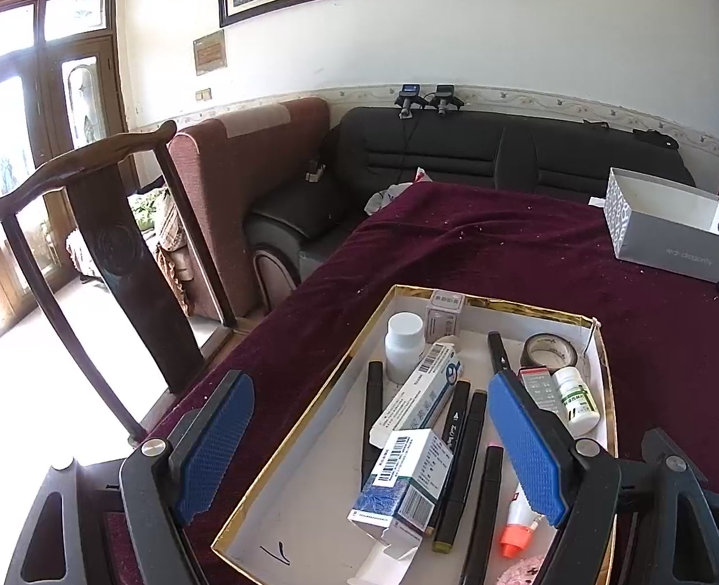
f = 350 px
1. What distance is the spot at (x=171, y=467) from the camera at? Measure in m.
0.067 m
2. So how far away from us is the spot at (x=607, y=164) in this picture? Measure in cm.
117.2 cm
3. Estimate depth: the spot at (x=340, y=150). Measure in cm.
162.3 cm
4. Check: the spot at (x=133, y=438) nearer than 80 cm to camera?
yes
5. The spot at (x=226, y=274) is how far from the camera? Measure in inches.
55.0 in
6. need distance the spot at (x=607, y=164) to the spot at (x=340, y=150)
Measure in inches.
50.1 in
